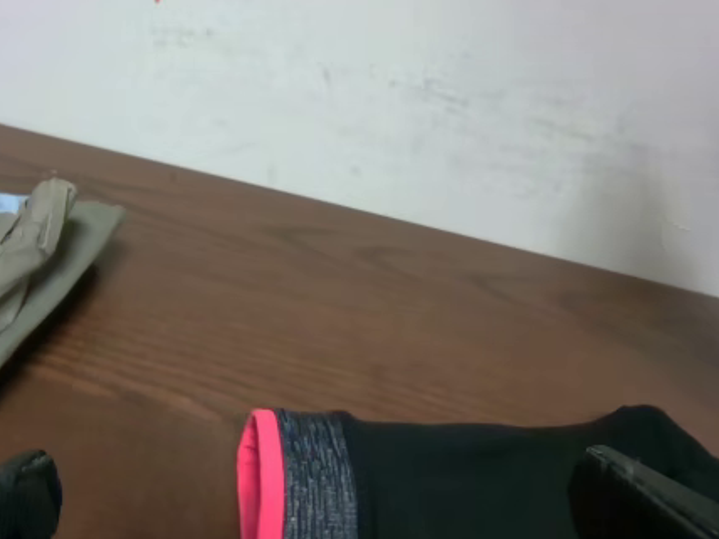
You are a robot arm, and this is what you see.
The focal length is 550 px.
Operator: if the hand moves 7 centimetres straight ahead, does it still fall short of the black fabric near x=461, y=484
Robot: Yes
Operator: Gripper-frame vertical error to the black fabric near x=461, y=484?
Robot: 16.8 centimetres down
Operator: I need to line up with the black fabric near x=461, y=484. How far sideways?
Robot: 8.2 centimetres right
